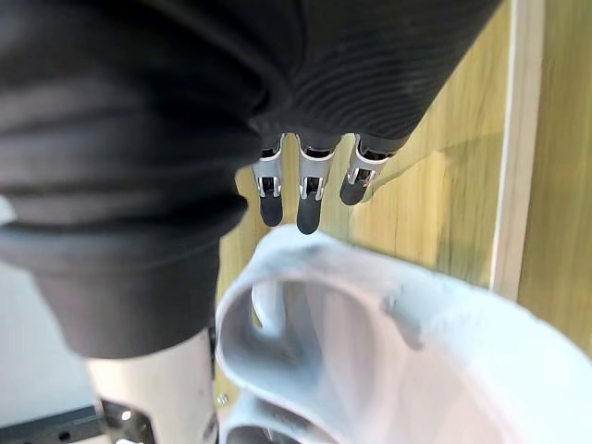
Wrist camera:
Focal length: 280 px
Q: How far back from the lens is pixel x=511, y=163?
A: Pixel x=511, y=163 sits about 3.8 inches away.
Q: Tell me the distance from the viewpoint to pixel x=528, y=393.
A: 3.3 inches or so.
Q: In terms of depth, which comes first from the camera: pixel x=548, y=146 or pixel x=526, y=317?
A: Going with pixel x=526, y=317.
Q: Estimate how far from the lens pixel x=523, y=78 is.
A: That's 3.6 inches.
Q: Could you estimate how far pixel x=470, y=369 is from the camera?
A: 3.6 inches.
